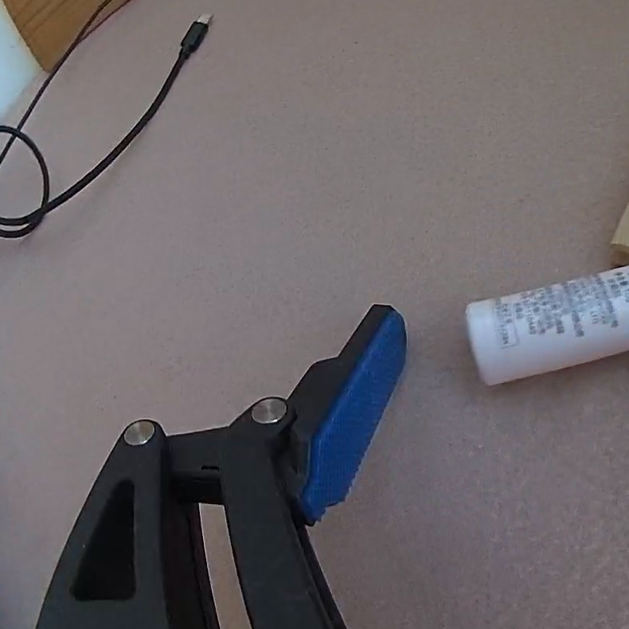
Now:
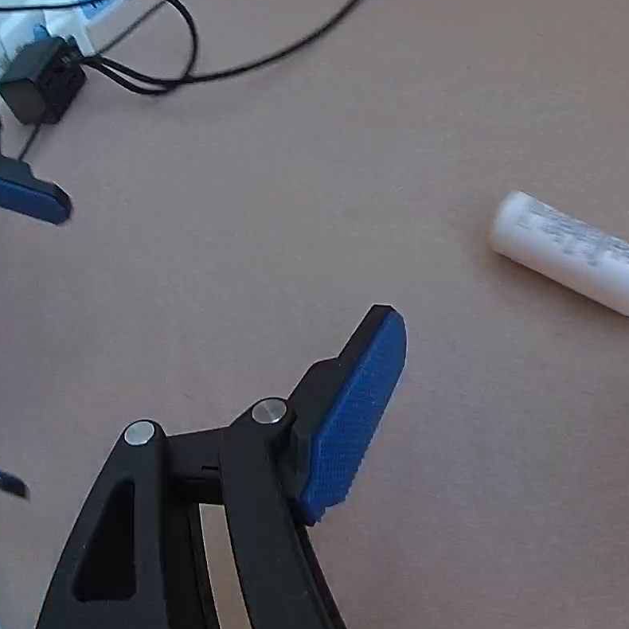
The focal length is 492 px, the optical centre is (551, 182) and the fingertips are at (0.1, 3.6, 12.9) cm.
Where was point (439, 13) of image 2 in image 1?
[255, 58]
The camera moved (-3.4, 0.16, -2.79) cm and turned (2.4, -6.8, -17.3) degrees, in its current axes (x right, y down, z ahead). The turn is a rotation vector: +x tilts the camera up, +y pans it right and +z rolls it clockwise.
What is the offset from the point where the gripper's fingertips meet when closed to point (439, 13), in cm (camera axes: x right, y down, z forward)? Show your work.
Same point in image 1: (255, 58)
Lens distortion: too large to triangulate
Depth by eye ~ 22.9 cm
Right of the camera ~ -5.5 cm
Down from the camera ~ -8.3 cm
Offset = (right, down, depth) - fingertips = (-5.5, -8.3, 22.9) - (0.1, 3.6, 12.9) = (-5.6, -11.9, 10.0) cm
Between the fingers? no
